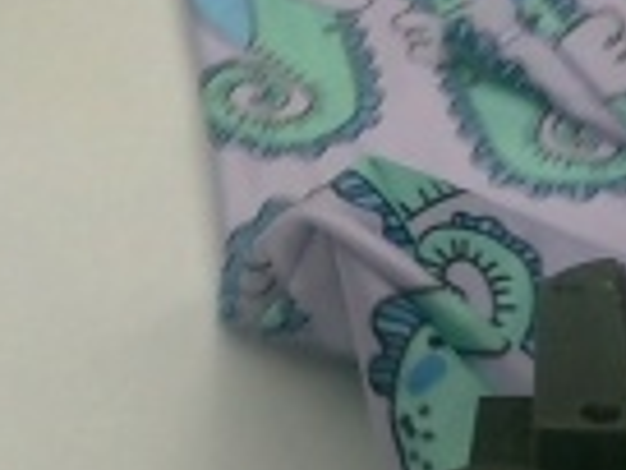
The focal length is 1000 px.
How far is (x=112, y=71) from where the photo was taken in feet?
0.853

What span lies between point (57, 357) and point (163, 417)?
0.026 metres

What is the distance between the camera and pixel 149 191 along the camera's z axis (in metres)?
0.229

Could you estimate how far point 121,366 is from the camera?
0.197 m

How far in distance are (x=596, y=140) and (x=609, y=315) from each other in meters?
0.139

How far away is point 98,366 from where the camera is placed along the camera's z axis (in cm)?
19.7

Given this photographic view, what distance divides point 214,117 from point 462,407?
124mm

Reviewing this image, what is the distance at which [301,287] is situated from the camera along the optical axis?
0.568 feet

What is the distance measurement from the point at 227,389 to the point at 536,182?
7.8 cm

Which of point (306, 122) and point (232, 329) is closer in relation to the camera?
point (232, 329)

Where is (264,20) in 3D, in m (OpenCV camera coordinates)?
(-0.011, -0.053, 0.262)

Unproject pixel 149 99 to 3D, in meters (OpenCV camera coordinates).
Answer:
(-0.036, -0.031, 0.251)

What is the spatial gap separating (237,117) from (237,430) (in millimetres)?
80

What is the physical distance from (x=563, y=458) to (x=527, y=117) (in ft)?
0.538

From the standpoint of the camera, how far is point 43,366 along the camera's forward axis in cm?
19.9

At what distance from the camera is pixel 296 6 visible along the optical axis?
0.874 ft

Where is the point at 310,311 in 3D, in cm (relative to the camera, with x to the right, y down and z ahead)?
(0.0, 1.3, 17.8)

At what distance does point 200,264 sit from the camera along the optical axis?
212 millimetres

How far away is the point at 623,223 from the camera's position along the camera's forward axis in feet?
0.657
